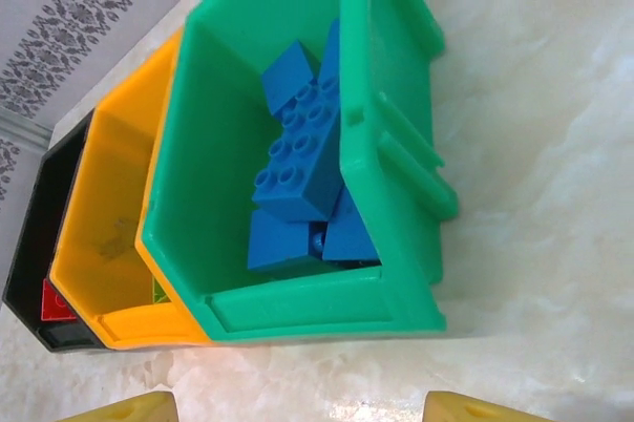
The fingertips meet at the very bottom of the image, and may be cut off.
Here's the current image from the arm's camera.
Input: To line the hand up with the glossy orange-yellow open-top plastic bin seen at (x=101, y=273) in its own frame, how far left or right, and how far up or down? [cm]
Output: You'd move 13.6 centimeters to the left and 6.2 centimeters down.
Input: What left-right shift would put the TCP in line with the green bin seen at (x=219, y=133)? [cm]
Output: Best guess: 4.3 centimeters to the left.
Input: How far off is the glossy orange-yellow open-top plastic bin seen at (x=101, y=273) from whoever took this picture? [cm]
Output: Somewhere near 28.5 centimeters.
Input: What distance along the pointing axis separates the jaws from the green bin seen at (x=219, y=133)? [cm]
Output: 16.4 centimeters in the pointing direction.
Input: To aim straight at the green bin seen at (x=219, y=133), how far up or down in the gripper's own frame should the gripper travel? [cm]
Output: Target offset 3.5 centimeters up.
